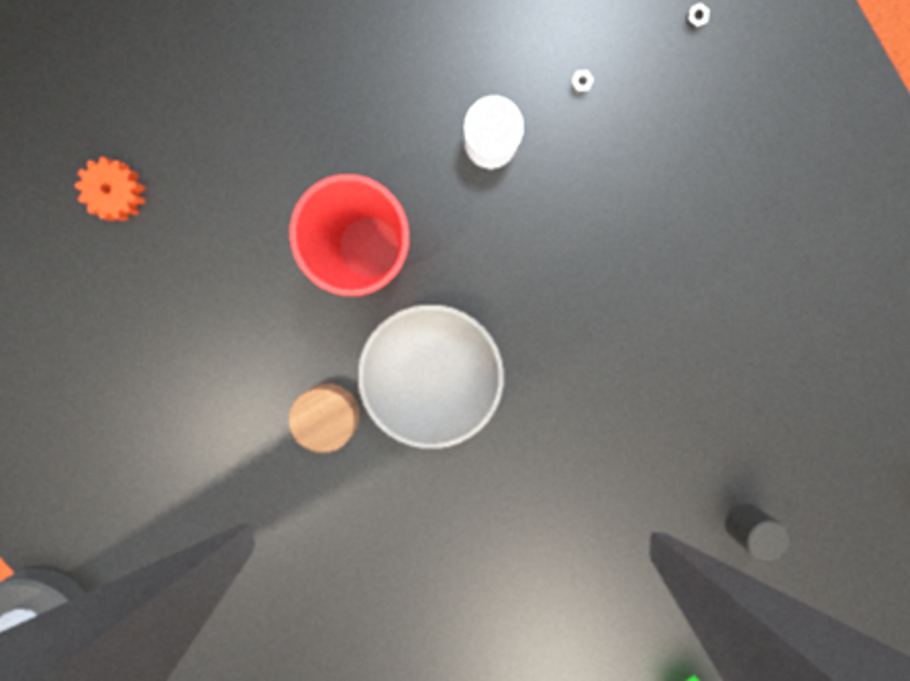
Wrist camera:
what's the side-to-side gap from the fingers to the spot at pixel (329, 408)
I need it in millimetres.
98 millimetres left

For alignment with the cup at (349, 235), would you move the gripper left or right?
left

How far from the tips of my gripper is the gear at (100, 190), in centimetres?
41.2 centimetres

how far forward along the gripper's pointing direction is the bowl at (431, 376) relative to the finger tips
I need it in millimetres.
299 millimetres

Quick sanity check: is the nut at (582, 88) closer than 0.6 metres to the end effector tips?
yes

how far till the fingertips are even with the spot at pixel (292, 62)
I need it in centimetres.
29.7 centimetres

